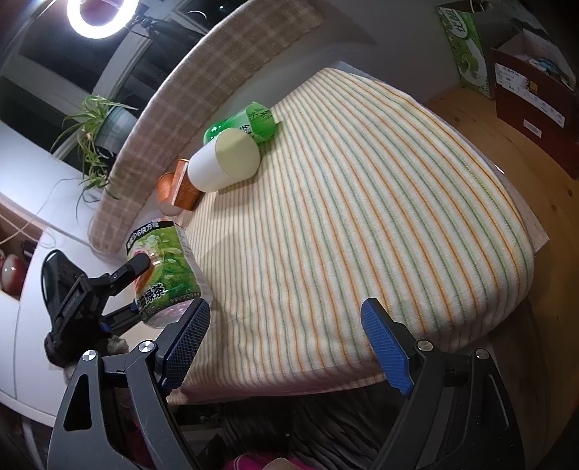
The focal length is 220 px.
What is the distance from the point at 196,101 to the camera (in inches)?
14.36

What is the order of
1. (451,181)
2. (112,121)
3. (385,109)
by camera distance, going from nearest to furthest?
1. (451,181)
2. (385,109)
3. (112,121)

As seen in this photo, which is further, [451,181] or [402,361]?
[451,181]

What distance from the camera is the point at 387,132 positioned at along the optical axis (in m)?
0.18

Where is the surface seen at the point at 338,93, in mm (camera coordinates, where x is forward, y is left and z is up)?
(253, -73, 202)

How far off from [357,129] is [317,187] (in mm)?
80

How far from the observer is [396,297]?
12.8 centimetres

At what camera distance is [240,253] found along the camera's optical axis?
9.94 inches

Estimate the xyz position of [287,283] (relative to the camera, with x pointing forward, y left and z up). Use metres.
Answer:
(0.192, -0.002, -0.037)

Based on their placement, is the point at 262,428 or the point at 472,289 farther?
the point at 262,428

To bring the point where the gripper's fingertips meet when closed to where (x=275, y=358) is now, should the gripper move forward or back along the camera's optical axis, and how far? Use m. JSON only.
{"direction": "forward", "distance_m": 0.038}

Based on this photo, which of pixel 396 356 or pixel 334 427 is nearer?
pixel 396 356

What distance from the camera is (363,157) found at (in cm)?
18.8

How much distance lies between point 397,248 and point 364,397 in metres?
0.26

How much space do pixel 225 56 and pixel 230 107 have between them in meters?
0.12

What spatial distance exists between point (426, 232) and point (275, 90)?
16.31 inches

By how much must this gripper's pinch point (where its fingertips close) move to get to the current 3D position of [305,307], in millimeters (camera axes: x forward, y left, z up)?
(40, -15, -16)

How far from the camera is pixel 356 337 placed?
0.13 metres

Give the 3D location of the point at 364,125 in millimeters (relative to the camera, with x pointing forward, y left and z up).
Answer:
(201, -83, 121)

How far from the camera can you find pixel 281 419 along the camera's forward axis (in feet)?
1.06

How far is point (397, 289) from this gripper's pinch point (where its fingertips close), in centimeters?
7.2

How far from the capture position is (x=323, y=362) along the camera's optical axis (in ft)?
0.47

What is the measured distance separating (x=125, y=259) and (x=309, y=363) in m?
0.84

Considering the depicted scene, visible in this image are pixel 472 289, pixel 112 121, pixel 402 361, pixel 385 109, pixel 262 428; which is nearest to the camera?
pixel 402 361

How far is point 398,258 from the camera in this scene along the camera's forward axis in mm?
137

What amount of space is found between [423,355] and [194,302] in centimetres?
11.1

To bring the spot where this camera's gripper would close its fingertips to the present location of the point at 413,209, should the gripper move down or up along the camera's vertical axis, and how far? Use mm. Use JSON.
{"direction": "up", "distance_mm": 59}
